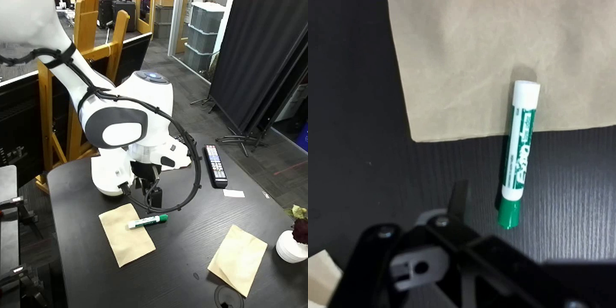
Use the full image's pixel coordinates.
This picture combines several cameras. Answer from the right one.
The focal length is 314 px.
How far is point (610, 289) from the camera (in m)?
0.085
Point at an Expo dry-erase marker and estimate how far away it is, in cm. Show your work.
Position in the image: (518, 150)
Opposite edges: (505, 153), (528, 156)
Size in the image = √((528 - 505)² + (156 - 153)²) = 23 px
Actual size ≈ 1.7 cm
Distance = focal length × actual size / size in the image = 314 × 1.7 / 23 = 23.2 cm
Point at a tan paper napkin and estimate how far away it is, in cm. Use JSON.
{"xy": [476, 77], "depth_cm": 22.8}
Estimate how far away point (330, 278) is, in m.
0.289
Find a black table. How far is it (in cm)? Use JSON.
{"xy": [317, 128], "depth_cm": 24.9}
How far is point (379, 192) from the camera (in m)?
0.264
